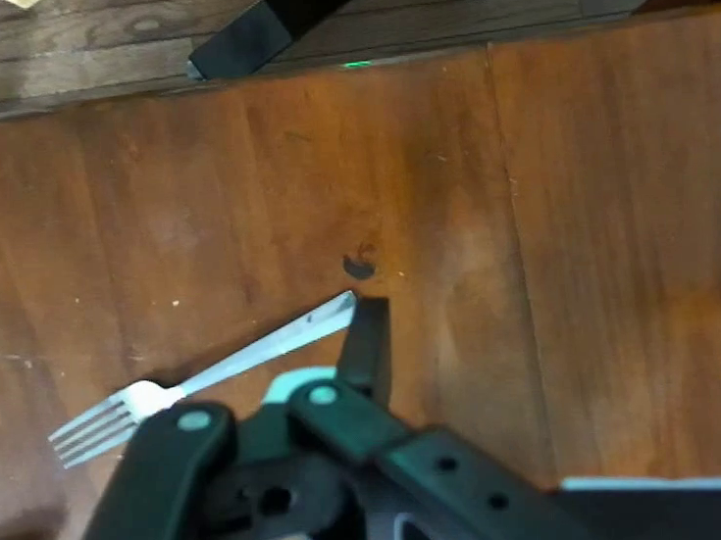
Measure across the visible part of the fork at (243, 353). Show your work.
True size: about 19.7 cm
Edge pixels: (54, 451), (357, 295)
Size in pixels = sqrt((357 - 54)^2 + (451 - 295)^2) = 341 px
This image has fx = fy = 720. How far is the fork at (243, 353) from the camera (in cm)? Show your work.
Distance = focal length * true size / size in pixels = 720 * 19.7 / 341 = 41.6 cm
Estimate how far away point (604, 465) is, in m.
0.46
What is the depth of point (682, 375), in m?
0.46
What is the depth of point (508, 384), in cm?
44.7
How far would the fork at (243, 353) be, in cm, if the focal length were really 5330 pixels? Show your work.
Distance = focal length * true size / size in pixels = 5330 * 19.7 / 341 = 307.9 cm
